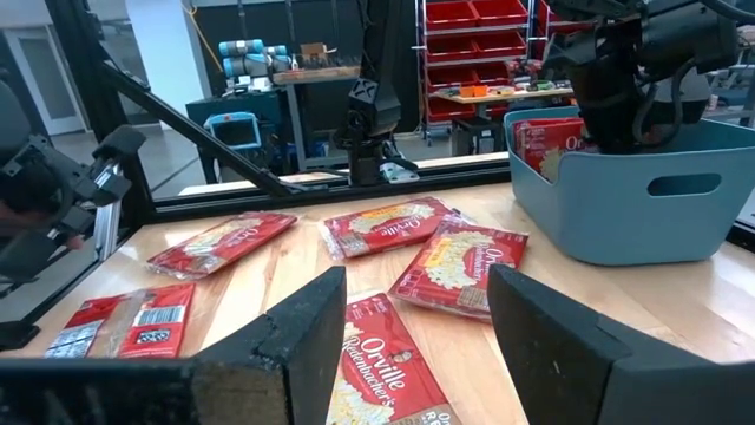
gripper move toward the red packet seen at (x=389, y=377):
0.3 cm left; 13.5 cm down; 10.3 cm forward
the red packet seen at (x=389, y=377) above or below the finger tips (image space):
below
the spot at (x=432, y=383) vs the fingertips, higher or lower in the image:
lower
